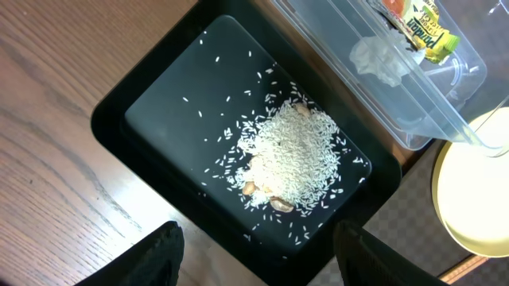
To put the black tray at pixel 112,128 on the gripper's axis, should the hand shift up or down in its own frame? down
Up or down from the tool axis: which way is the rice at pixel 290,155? down
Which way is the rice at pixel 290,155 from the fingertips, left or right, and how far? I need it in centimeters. 3.9 cm right
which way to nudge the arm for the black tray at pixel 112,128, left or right left
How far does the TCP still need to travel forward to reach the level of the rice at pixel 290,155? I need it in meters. 0.185 m
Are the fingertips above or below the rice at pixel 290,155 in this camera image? below
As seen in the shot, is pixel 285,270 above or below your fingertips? below
